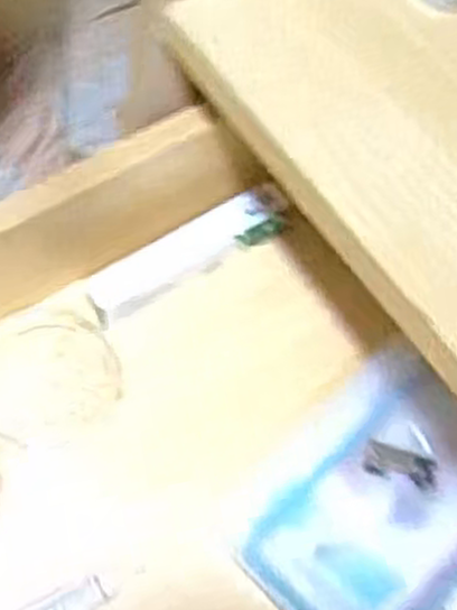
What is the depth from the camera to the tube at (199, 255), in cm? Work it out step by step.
Edge pixels: (92, 305), (286, 199)
Actual size parallel to the image plane ~ 12.3 cm
Apparent size = sqrt((286 - 92)**2 + (305 - 199)**2) = 221 px
Focal length ~ 890 px
Distance = focal length * actual size / apparent size = 890 * 12.3 / 221 = 49.5 cm
